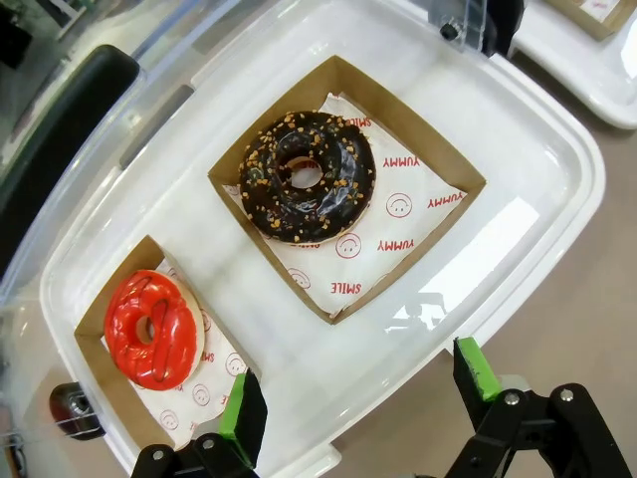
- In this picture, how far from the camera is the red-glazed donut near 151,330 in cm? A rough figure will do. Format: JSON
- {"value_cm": 26}
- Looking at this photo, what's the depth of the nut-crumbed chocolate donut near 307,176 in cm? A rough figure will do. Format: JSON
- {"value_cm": 24}
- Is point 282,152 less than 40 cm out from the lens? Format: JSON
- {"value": true}
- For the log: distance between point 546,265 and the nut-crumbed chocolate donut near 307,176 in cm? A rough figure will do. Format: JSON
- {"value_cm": 17}
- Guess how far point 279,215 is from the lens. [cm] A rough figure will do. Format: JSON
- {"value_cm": 22}
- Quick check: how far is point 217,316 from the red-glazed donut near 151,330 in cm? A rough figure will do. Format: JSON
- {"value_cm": 6}
